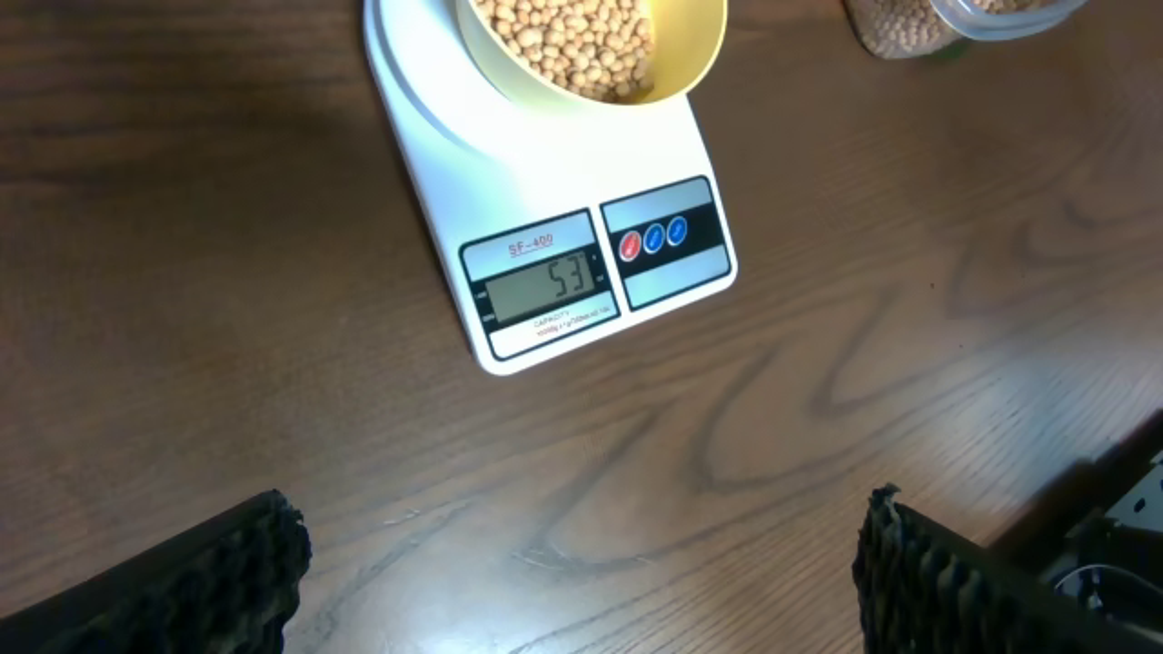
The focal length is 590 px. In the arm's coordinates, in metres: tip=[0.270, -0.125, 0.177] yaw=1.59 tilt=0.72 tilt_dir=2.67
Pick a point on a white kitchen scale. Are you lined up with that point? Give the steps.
White kitchen scale: at (571, 202)
Going straight down, the gripper lands at: (425, 462)
Error right in the image ≈ 0.057 m
Error up in the image ≈ 0.123 m
Image right, in the arm's axes = (cos(yaw), sin(yaw)) = (cos(1.59), sin(1.59)) = (-0.019, 1.000)
Image up, in the arm's axes = (-sin(yaw), cos(yaw)) = (-1.000, -0.019)
Move = error right · image right + error up · image up = 0.057 · (-0.019, 1.000) + 0.123 · (-1.000, -0.019) = (-0.124, 0.055) m
Target = tip + move = (0.270, -0.125) + (-0.124, 0.055) = (0.146, -0.070) m
Distance to move = √((-0.124)² + 0.055²) = 0.136 m
Lined up (within 0.02 m)? 0.136 ≥ 0.02, so no
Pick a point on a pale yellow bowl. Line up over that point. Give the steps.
Pale yellow bowl: at (680, 48)
Going straight down, the gripper lands at: (425, 462)
Error right in the image ≈ 0.093 m
Error up in the image ≈ 0.187 m
Image right, in the arm's axes = (cos(yaw), sin(yaw)) = (cos(1.59), sin(1.59)) = (-0.019, 1.000)
Image up, in the arm's axes = (-sin(yaw), cos(yaw)) = (-1.000, -0.019)
Move = error right · image right + error up · image up = 0.093 · (-0.019, 1.000) + 0.187 · (-1.000, -0.019) = (-0.189, 0.089) m
Target = tip + move = (0.270, -0.125) + (-0.189, 0.089) = (0.081, -0.036) m
Distance to move = √((-0.189)² + 0.089²) = 0.209 m
Lined up before the move (within 0.02 m)? 0.209 ≥ 0.02, so no
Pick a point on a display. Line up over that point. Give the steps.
Display: at (538, 287)
Going straight down, the gripper lands at: (425, 462)
Error right in the image ≈ 0.045 m
Error up in the image ≈ 0.081 m
Image right, in the arm's axes = (cos(yaw), sin(yaw)) = (cos(1.59), sin(1.59)) = (-0.019, 1.000)
Image up, in the arm's axes = (-sin(yaw), cos(yaw)) = (-1.000, -0.019)
Move = error right · image right + error up · image up = 0.045 · (-0.019, 1.000) + 0.081 · (-1.000, -0.019) = (-0.082, 0.043) m
Target = tip + move = (0.270, -0.125) + (-0.082, 0.043) = (0.188, -0.082) m
Distance to move = √((-0.082)² + 0.043²) = 0.093 m
Lined up before the move (within 0.02 m)? 0.093 ≥ 0.02, so no
